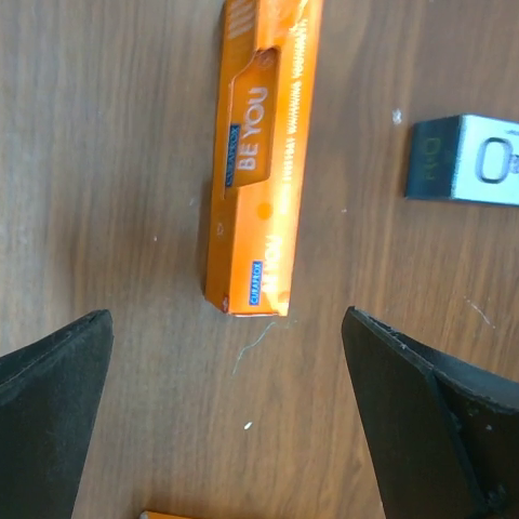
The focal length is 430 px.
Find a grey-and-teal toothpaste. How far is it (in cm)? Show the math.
Pixel: (503, 162)
Opposite edges: (485, 203), (494, 119)
Size in the image = √((494 - 485)² + (203 - 119)²) = 84 px
Physical size ≈ 4.7 cm
Depth = focal length · physical size / size in the image = 430 · 4.7 / 84 = 24.1 cm
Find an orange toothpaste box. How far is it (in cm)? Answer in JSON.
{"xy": [265, 151], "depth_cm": 20.3}
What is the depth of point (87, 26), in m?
0.198
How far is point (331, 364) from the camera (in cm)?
27.9
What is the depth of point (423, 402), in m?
0.087
